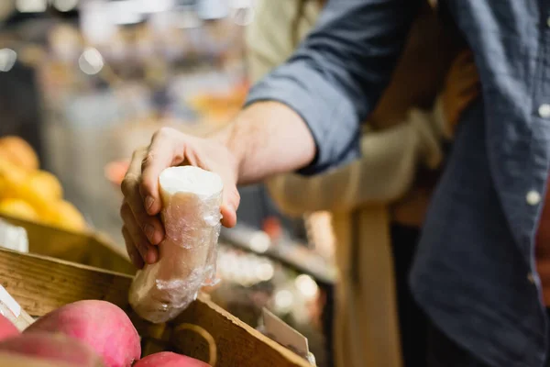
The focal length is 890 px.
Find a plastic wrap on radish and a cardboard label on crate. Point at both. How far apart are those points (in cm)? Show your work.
Plastic wrap on radish: at (181, 243), depth ≈ 88.4 cm
Cardboard label on crate: at (284, 333), depth ≈ 88.7 cm
Difference in the image plane ≈ 13.7 cm
Depth difference = 88.7 − 88.4 = 0.3 cm
Straight-line distance = √(difference in the image plane² + depth difference²) = √(13.7² + 0.3²) = 13.7 cm
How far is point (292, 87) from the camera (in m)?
1.24
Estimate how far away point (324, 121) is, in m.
1.25
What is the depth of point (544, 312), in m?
1.24
